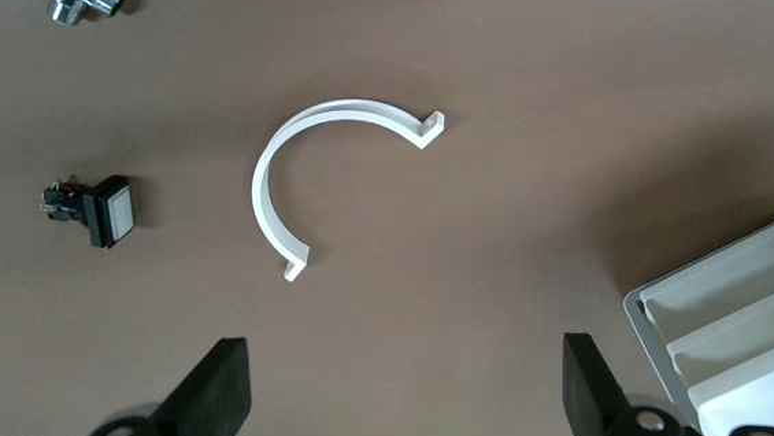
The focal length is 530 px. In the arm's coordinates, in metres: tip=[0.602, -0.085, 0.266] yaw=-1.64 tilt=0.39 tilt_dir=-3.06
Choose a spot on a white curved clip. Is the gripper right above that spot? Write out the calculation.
White curved clip: at (373, 111)
Where the gripper would land: (404, 65)
Error right in the image: about -0.026 m
Error up in the image: about -0.031 m
Image right, in the arm's axes = (cos(yaw), sin(yaw)) = (cos(-1.64), sin(-1.64)) = (-0.069, -0.998)
Image up, in the arm's axes = (-sin(yaw), cos(yaw)) = (0.998, -0.069)
Move = error right * image right + error up * image up = -0.026 * (-0.069, -0.998) + (-0.031) * (0.998, -0.069) = (-0.029, 0.028) m
New position = tip + move = (0.602, -0.085) + (-0.029, 0.028) = (0.573, -0.057) m
Length of the move = sqrt((-0.029)^2 + 0.028^2) = 0.040 m
Lined up (within 0.02 m)? 0.040 >= 0.02, so no
